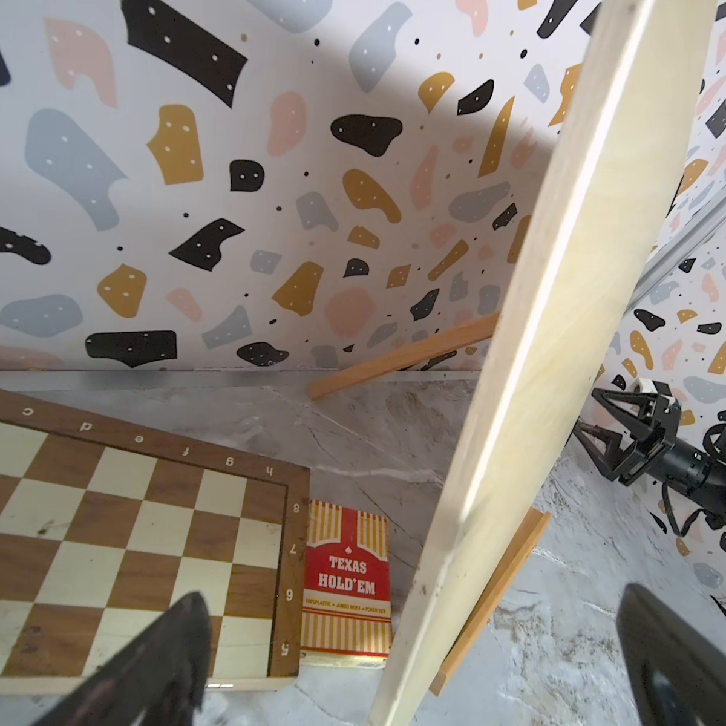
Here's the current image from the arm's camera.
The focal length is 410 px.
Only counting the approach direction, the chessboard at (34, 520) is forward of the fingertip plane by 3 in.
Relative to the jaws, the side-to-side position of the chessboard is 7 in left.
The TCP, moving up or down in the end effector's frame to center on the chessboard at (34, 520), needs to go 2 in down.
